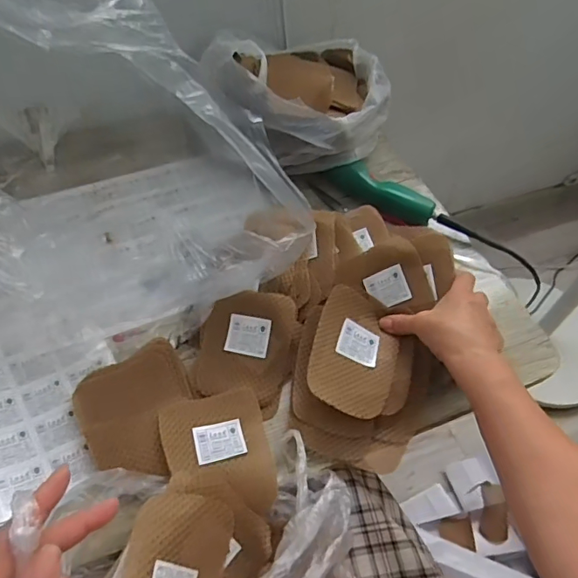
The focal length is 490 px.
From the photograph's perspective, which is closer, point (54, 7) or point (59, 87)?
point (54, 7)

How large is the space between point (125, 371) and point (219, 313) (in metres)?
0.114

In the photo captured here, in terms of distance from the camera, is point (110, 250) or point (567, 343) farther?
point (567, 343)

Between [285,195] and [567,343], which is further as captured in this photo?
[567,343]

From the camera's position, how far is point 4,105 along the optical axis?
720 mm

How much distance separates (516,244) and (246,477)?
3.877ft

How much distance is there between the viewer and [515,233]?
1.372 meters

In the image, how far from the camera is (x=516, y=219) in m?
1.636

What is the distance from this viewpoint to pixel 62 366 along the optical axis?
0.539 metres

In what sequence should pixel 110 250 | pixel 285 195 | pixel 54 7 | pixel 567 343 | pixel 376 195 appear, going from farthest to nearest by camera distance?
pixel 567 343 > pixel 376 195 > pixel 110 250 > pixel 285 195 > pixel 54 7

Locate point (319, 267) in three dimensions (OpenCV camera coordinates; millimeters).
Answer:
(34, -24, 552)

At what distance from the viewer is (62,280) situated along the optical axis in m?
0.557

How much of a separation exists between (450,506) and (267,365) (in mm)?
683

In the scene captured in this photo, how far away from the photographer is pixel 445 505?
99.2 centimetres

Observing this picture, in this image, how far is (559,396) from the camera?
1.222m

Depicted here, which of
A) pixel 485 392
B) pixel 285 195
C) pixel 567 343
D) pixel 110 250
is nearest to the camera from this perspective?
pixel 485 392

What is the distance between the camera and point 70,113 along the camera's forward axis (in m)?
0.745

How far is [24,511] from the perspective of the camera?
262 mm

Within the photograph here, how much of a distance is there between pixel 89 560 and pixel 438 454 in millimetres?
830

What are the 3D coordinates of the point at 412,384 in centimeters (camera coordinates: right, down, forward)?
(12.9, 10.0, 51.7)

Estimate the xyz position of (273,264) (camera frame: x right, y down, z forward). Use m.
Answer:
(-0.016, -0.026, 0.510)

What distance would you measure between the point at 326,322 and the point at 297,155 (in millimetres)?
280

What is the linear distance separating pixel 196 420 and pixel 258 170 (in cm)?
25.6
